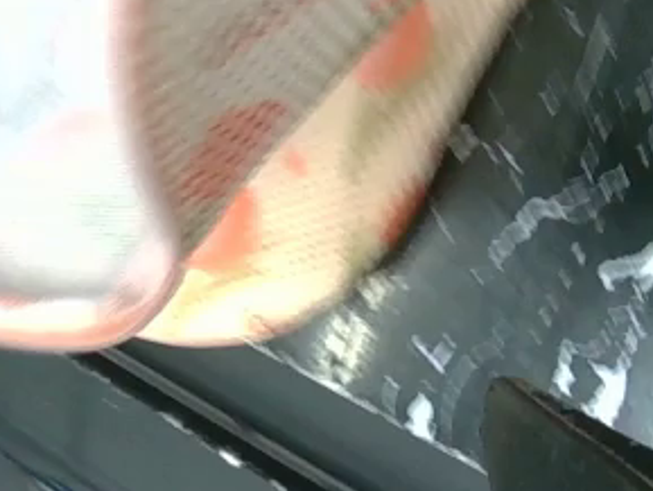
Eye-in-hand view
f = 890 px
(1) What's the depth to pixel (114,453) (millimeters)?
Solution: 342 mm.
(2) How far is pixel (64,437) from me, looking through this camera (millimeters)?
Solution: 353 mm.
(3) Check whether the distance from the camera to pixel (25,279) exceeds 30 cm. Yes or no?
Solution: No.
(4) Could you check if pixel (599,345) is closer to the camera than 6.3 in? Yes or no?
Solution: No.
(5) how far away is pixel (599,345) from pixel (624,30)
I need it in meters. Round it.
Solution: 0.08 m.
